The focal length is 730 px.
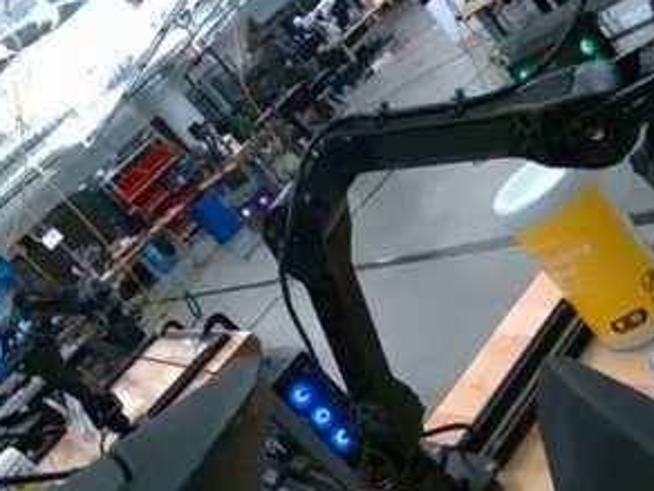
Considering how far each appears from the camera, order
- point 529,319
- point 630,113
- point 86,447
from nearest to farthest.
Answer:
1. point 630,113
2. point 529,319
3. point 86,447

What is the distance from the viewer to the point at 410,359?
3146 mm

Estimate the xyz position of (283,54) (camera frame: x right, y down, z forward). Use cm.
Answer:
(-33.2, -145.5, 561.5)

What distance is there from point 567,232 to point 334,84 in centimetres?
514.9

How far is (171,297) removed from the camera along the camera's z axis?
217.10 inches

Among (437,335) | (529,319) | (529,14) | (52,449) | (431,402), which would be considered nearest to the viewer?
(529,319)

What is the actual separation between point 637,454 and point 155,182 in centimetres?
560.2

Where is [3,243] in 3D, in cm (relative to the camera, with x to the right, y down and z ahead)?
(-231.0, -1.4, 523.4)

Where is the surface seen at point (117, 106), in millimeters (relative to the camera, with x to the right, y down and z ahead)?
(-1521, -1008, 5346)

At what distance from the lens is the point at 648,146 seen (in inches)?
19.85

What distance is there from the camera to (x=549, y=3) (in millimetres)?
3828

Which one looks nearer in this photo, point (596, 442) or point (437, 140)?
point (596, 442)

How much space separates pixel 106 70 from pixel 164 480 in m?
5.596

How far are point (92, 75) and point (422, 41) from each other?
242.5cm

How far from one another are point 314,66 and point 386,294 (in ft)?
7.914

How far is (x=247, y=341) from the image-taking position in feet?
6.625

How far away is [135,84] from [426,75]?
211.6 centimetres

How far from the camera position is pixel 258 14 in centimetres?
552.6

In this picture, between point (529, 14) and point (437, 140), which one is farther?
point (529, 14)

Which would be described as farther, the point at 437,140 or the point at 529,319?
the point at 529,319

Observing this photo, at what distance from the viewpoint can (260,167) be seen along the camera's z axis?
575.0cm

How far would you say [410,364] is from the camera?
3.104m

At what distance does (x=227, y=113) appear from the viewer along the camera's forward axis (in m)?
5.596
